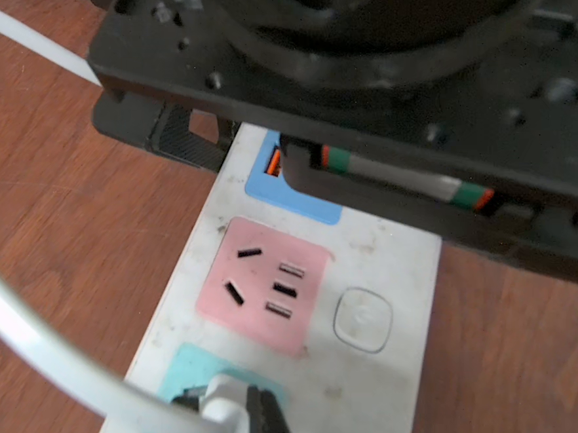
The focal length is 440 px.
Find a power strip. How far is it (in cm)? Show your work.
Position in the image: (345, 388)
Opposite edges: (168, 283), (415, 399)
Apparent size = √((415 - 168)² + (399 - 283)²) = 273 px
Actual size ≈ 7.5 cm
Distance = focal length · actual size / apparent size = 440 · 7.5 / 273 = 12.1 cm
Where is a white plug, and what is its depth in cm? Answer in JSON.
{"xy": [222, 408], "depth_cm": 9.0}
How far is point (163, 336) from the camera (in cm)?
13.1
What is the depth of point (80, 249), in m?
0.181
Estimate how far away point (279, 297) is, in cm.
13.1
